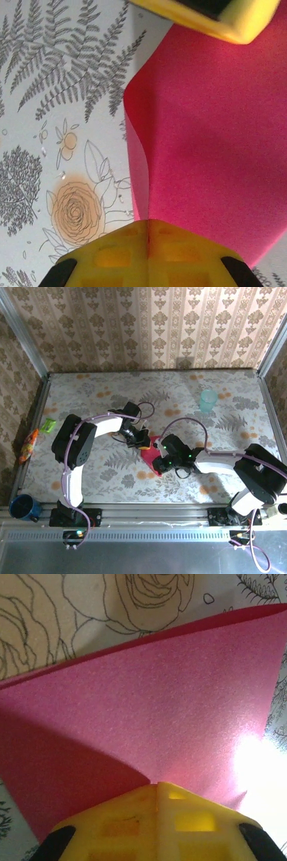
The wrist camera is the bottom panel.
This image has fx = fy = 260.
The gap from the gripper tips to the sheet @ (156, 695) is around 4.3 cm.
